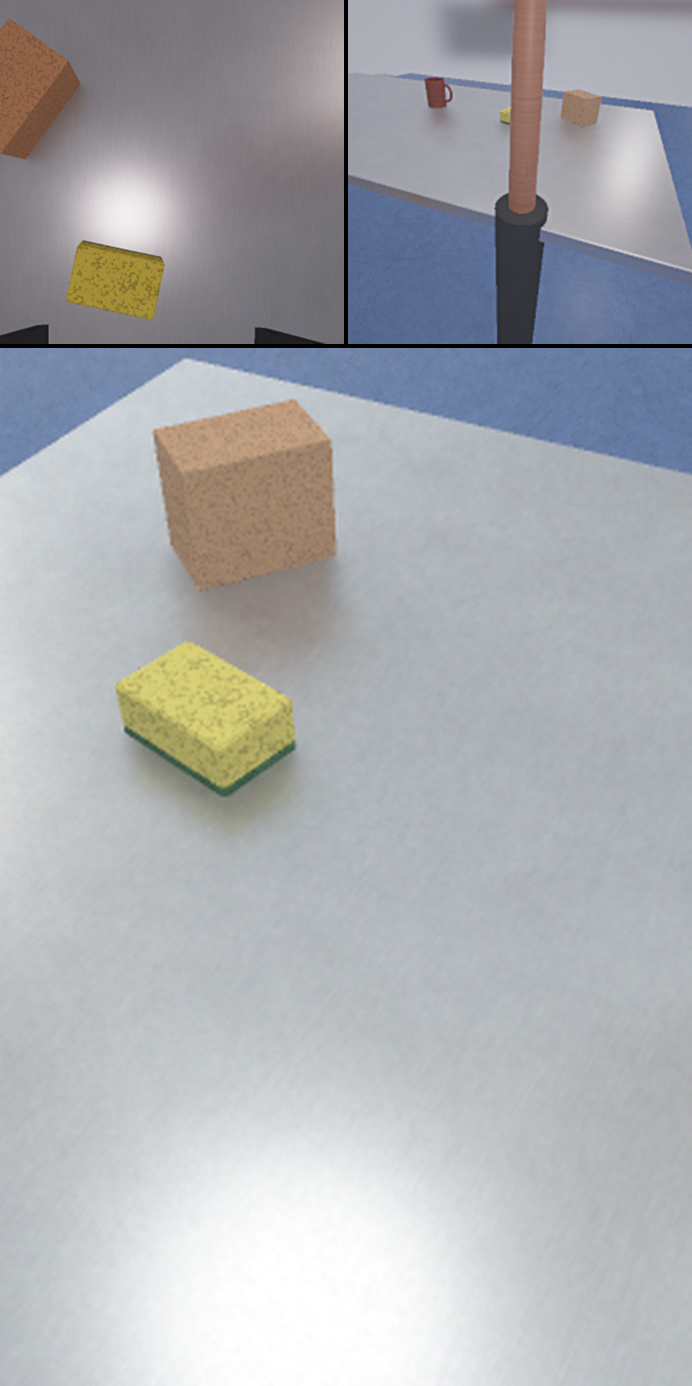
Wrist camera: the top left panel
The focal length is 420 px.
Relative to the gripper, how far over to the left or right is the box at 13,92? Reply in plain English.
About 4.5 inches left.
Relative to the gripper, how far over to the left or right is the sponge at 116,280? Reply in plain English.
About 0.9 inches left.
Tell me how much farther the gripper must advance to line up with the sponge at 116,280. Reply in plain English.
Around 10.6 inches forward.
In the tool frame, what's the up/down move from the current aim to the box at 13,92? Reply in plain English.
Nudge it 5.3 inches up.
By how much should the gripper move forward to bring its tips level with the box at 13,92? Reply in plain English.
Approximately 8.8 inches.
